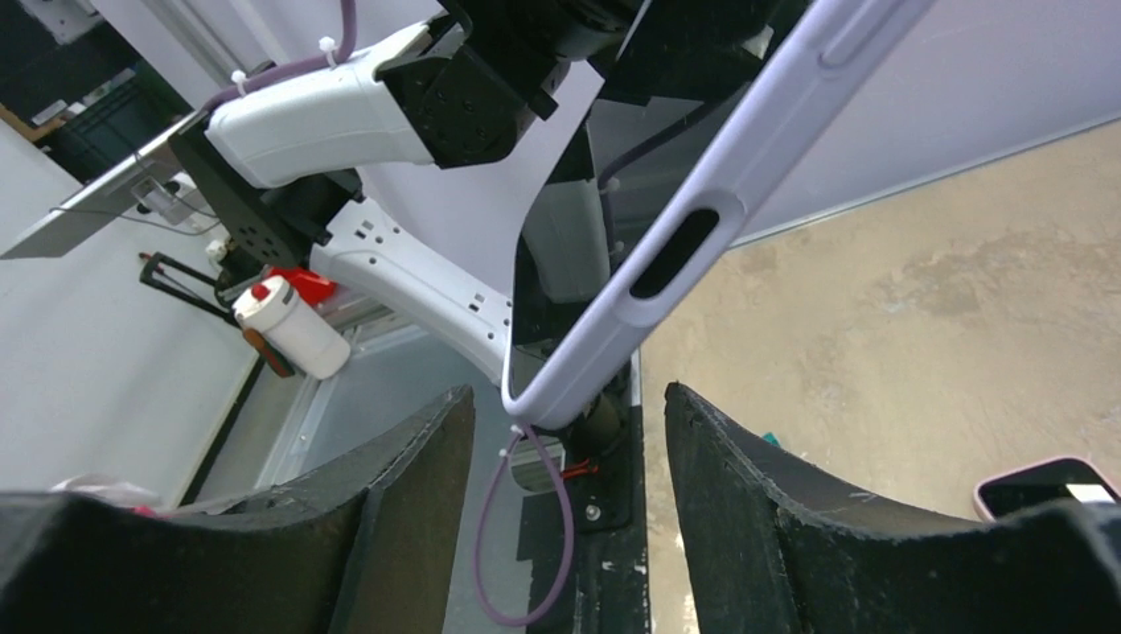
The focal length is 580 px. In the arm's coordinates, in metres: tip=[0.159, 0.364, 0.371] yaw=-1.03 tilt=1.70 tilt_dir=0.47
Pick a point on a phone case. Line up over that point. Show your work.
Phone case: pixel (846, 33)
Going straight down, the gripper lands at: (563, 426)
Error right in the picture ≈ 0.073 m
Error up in the picture ≈ -0.028 m (measured parallel to the ground, though from here the point appears above the landing spot)
Picture right, in the arm's axes = (cos(yaw), sin(yaw)) = (cos(-1.03), sin(-1.03)) = (0.515, -0.857)
Picture up, in the arm's axes = (-sin(yaw), cos(yaw)) = (0.857, 0.515)
Move = error right * picture right + error up * picture up = 0.073 * (0.515, -0.857) + (-0.028) * (0.857, 0.515) = (0.014, -0.077) m
Goal = tip + move = (0.159, 0.364) + (0.014, -0.077) = (0.173, 0.287) m
Distance to move = sqrt(0.014^2 + (-0.077)^2) = 0.078 m
Already lined up (within 0.02 m)? 0.078 >= 0.02, so no
